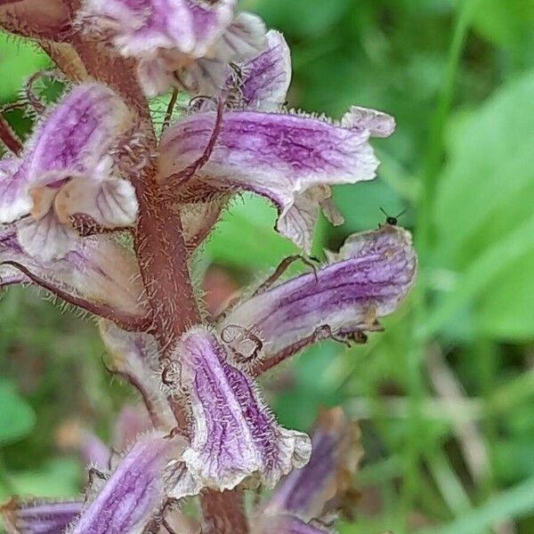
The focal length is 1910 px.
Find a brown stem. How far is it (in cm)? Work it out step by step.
Position in the image: (161, 256)
Endpoints: (104, 50), (229, 530)
Size in the image = sqrt((229 - 104)**2 + (530 - 50)**2) = 496 px
True size ~ 3.9 cm
Distance = focal length * true size / size in the image = 1910 * 3.9 / 496 = 15.0 cm
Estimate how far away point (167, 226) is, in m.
0.149
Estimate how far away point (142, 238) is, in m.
0.149
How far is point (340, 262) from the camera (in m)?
0.166
